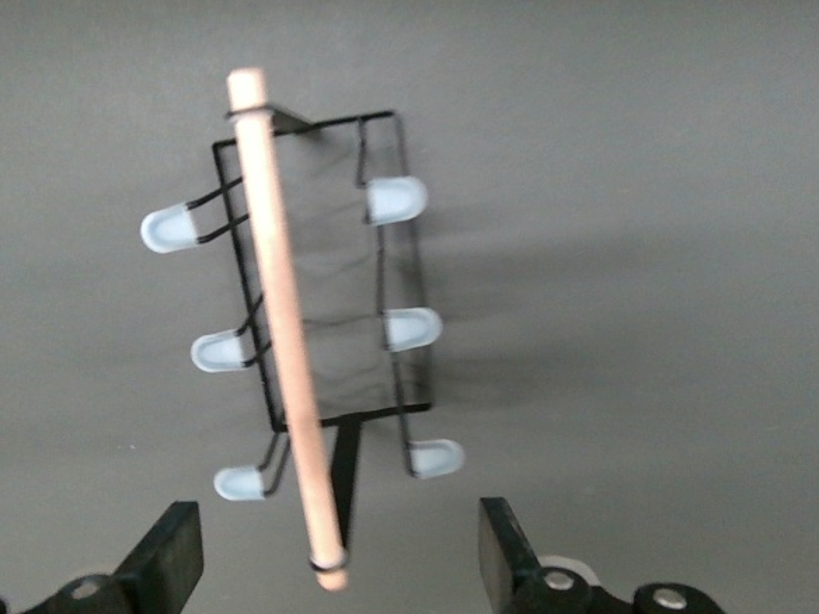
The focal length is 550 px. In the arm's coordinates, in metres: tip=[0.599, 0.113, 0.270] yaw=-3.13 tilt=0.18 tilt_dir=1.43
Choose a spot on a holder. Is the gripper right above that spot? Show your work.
Holder: at (344, 373)
Going straight down, the gripper lands at: (371, 325)
Error right in the picture ~ -0.023 m
Error up in the picture ~ -0.041 m
Picture right, in the arm's axes = (cos(yaw), sin(yaw)) = (cos(-3.13), sin(-3.13)) = (-1.000, -0.012)
Picture up, in the arm's axes = (-sin(yaw), cos(yaw)) = (0.012, -1.000)
Move = error right * picture right + error up * picture up = -0.023 * (-1.000, -0.012) + (-0.041) * (0.012, -1.000) = (0.023, 0.041) m
Goal = tip + move = (0.599, 0.113) + (0.023, 0.041) = (0.622, 0.154) m
Distance to move = sqrt(0.023**2 + 0.041**2) = 0.047 m
Lined up (within 0.02 m)? 0.047 >= 0.02, so no
